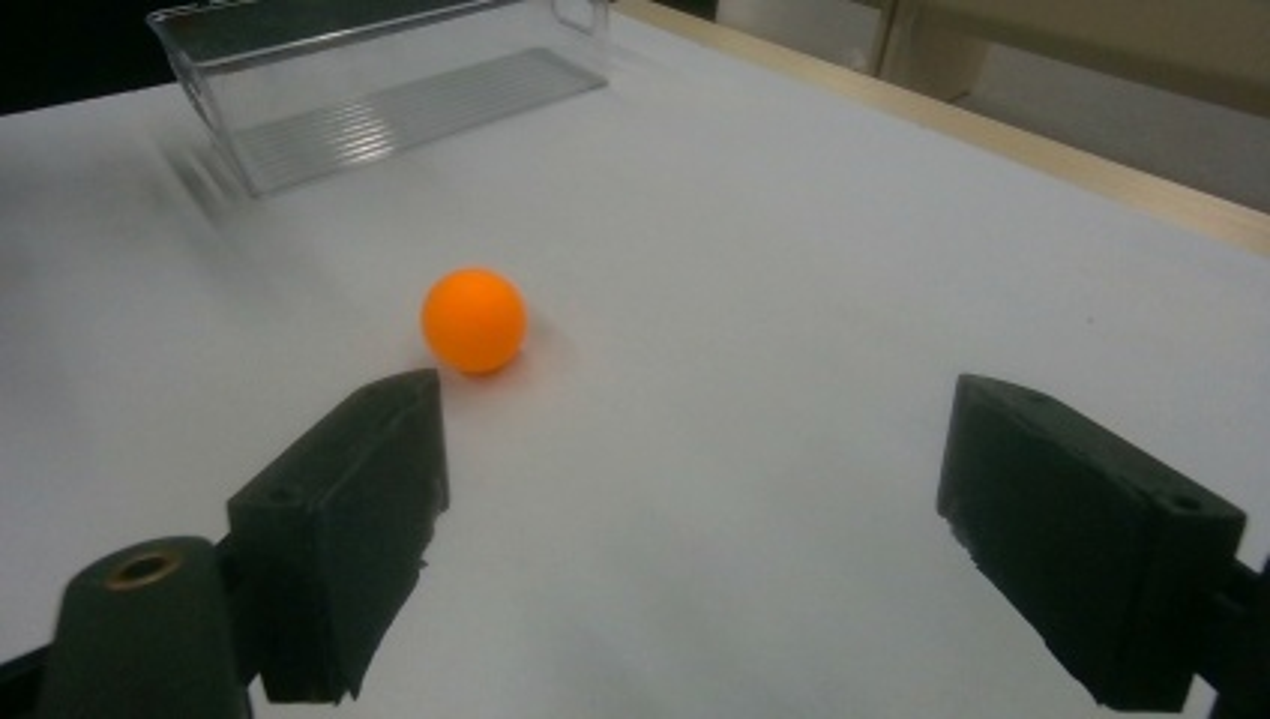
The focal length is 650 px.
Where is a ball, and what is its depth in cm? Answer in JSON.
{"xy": [477, 319], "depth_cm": 24.0}
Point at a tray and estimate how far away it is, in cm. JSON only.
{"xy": [372, 73], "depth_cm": 36.3}
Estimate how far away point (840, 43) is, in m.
2.435
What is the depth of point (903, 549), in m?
0.211
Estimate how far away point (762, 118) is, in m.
0.434
